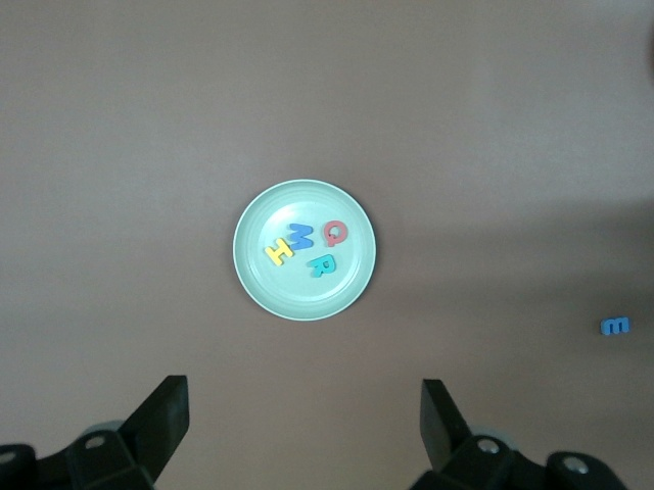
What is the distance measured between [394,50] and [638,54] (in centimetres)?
34.0

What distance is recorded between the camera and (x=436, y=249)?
0.58 metres

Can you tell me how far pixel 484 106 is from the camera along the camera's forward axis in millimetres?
557

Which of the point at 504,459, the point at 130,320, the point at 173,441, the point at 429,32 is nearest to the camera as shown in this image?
the point at 504,459

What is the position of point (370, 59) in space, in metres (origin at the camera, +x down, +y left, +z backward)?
(-0.265, -0.056, -0.549)

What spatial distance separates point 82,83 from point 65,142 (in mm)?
86

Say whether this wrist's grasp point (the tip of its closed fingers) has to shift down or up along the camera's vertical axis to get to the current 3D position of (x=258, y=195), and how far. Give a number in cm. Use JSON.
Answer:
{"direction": "up", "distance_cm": 14.0}

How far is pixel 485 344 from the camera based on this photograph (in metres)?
0.60

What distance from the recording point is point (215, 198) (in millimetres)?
570

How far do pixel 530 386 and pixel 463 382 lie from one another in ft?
0.34

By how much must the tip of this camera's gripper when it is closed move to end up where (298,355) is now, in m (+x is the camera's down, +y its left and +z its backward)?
(0.098, 0.037, -0.433)

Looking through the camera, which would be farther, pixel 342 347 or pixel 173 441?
pixel 342 347

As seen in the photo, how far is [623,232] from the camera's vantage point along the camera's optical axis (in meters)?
0.58

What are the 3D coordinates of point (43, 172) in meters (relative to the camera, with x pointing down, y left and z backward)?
(-0.112, 0.413, -0.565)

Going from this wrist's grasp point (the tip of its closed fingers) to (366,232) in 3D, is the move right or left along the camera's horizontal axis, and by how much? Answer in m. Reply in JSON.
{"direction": "right", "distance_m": 0.061}

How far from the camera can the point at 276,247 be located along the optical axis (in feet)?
1.87

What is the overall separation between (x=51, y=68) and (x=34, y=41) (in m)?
0.04

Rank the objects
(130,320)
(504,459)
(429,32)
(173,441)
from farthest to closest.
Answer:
1. (130,320)
2. (429,32)
3. (173,441)
4. (504,459)

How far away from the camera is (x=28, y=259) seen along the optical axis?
1.900 feet

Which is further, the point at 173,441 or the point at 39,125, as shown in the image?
the point at 39,125

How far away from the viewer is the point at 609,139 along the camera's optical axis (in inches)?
22.16

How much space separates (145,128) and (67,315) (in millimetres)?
304

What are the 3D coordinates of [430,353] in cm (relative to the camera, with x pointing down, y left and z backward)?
(15.8, -15.2, -59.7)

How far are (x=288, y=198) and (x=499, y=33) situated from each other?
373 mm

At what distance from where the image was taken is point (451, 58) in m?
0.55

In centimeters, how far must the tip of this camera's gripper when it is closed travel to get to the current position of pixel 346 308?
42.7

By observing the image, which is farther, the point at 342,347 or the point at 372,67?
the point at 342,347
